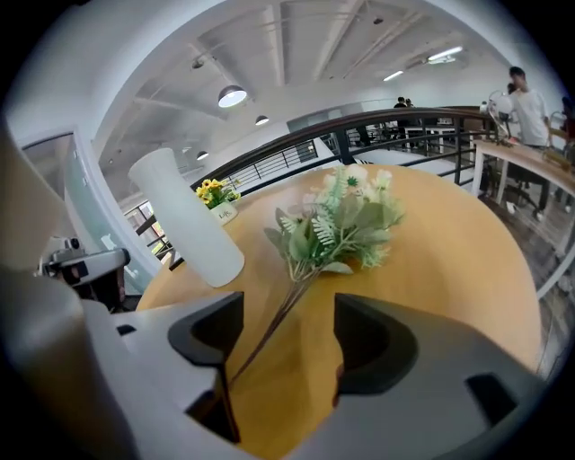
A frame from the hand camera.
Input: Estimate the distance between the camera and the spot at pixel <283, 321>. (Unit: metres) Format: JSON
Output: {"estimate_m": 0.125}
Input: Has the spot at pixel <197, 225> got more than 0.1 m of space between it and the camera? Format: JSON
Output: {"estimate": true}
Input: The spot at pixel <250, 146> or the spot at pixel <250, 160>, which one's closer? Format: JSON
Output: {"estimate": "spot at pixel <250, 160>"}
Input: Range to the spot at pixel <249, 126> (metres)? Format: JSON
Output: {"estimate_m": 4.332}
